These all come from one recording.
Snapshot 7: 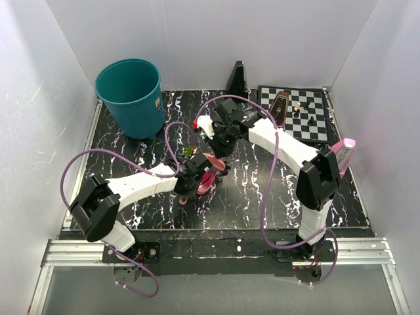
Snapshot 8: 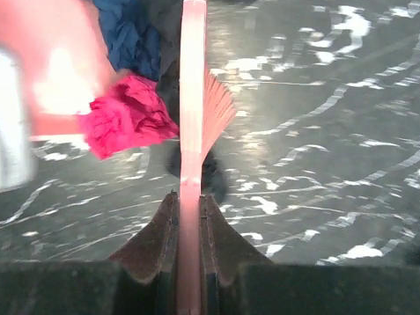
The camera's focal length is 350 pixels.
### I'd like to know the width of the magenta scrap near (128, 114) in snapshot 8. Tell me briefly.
Around 59 millimetres, I'd say.

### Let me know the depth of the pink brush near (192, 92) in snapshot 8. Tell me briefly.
Close to 141 millimetres.

